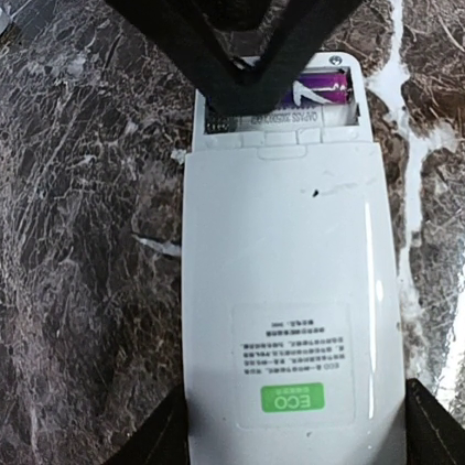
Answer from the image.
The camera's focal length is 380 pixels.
(1) Sideways adjustment for the remote control @ column 289, row 301? (in metres)
Solution: The sideways correction needed to align the end effector with the remote control @ column 289, row 301 is 0.003 meters left.
(2) How far forward along the approach axis does the remote control @ column 289, row 301 sit relative to the gripper's fingertips? (in metres)
Solution: The fingertips would draw even with the remote control @ column 289, row 301 after a forward move of 0.009 meters.
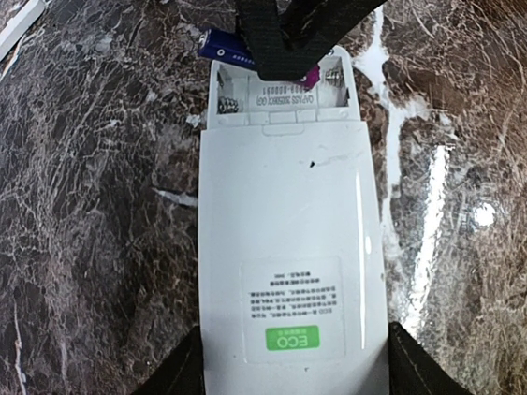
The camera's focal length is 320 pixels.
(3) Sideways adjustment for the remote control @ column 285, row 226? (in metres)
Solution: The sideways correction needed to align the end effector with the remote control @ column 285, row 226 is 0.004 meters left.
(4) How far forward along the approach axis does the remote control @ column 285, row 226 sit relative to the gripper's fingertips? (in metres)
Solution: The fingertips would draw even with the remote control @ column 285, row 226 after a forward move of 0.014 meters.
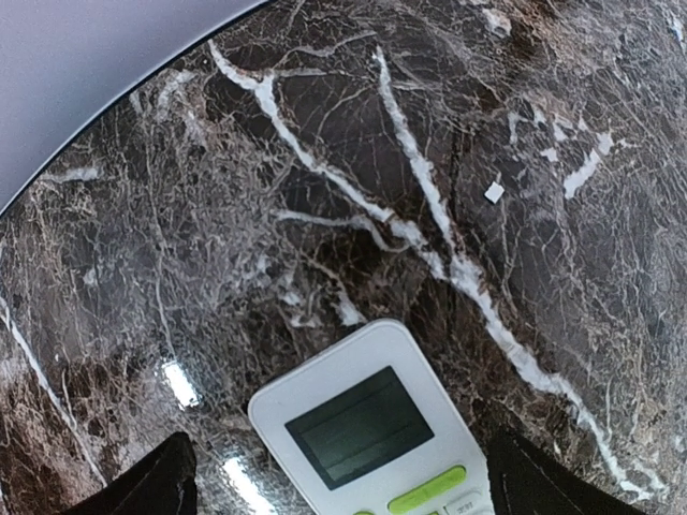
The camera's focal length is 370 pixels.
(5) Sideways adjustment for the remote @ column 370, row 424? (in metres)
Solution: The sideways correction needed to align the end effector with the remote @ column 370, row 424 is 0.009 meters right.
(6) How far forward along the approach axis does the small white fleck @ column 494, row 192 sit relative to the gripper's fingertips? (in metres)
Solution: The fingertips would draw even with the small white fleck @ column 494, row 192 after a forward move of 0.054 meters.
